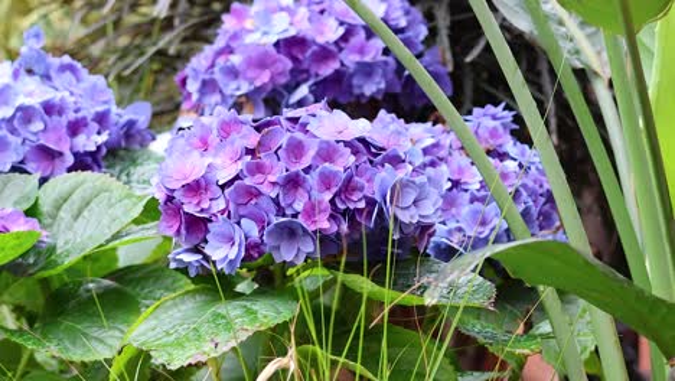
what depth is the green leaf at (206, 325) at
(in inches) ~39.4 in
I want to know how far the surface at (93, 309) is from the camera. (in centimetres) ~113.5 cm
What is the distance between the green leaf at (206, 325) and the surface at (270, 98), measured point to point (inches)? ~16.1 in
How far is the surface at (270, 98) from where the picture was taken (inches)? ~54.0 in
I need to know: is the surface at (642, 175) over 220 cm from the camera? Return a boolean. false
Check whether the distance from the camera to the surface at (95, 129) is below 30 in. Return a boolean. false
